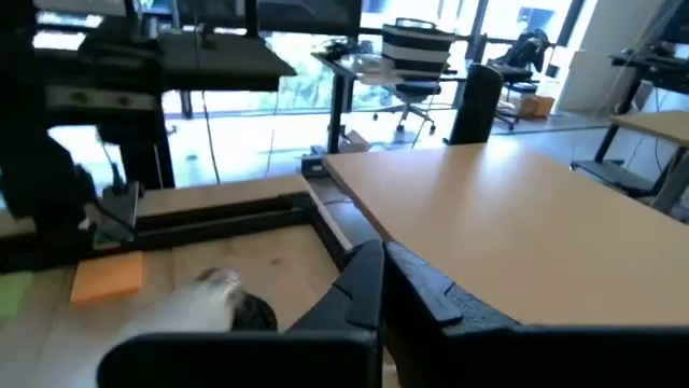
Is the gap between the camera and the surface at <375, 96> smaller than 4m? yes
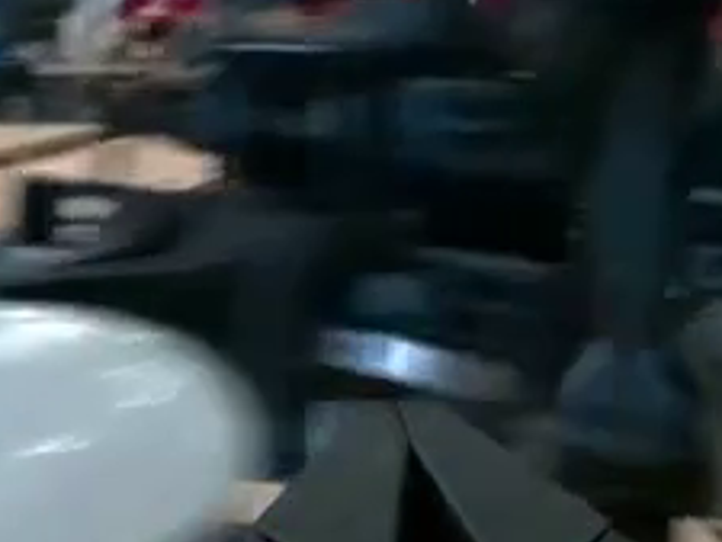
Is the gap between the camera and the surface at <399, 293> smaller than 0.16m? no
